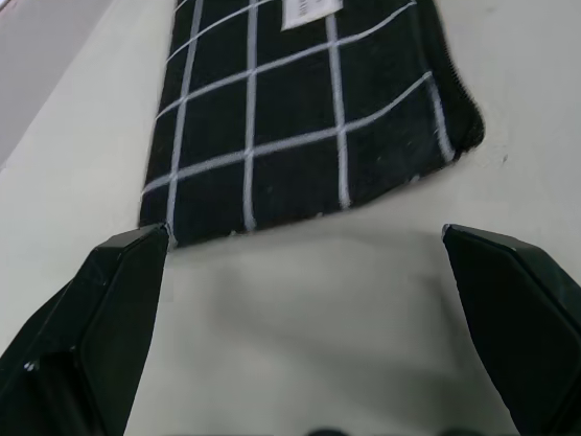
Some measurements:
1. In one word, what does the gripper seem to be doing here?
Reaching
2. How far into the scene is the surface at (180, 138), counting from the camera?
6.7 inches
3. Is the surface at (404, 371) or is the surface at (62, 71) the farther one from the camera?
the surface at (62, 71)
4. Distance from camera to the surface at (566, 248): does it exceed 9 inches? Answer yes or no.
no
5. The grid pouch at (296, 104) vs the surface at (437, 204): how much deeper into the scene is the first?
1.1 inches
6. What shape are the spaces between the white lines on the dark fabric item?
Roughly square or rectangular
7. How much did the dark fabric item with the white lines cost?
I can't tell its price from this photo.
